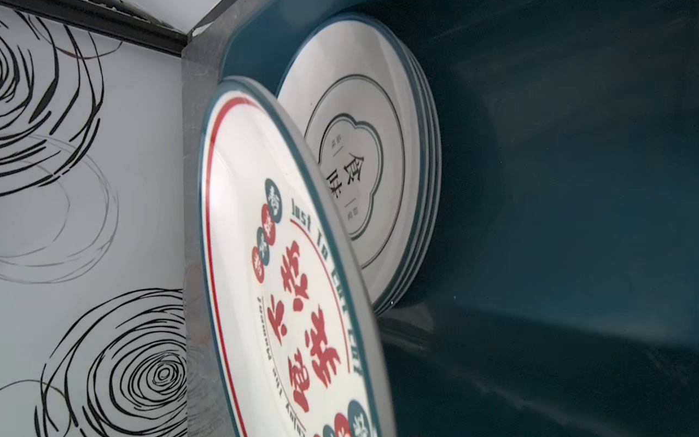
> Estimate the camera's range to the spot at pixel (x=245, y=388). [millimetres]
219 mm
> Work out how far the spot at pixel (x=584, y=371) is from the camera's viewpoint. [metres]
0.162 m
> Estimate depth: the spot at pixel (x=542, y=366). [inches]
7.0 in
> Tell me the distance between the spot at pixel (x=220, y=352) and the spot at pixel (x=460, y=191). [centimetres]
17.6 cm
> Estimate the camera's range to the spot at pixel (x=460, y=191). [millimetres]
221 mm
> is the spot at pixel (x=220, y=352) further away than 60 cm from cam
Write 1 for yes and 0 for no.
0
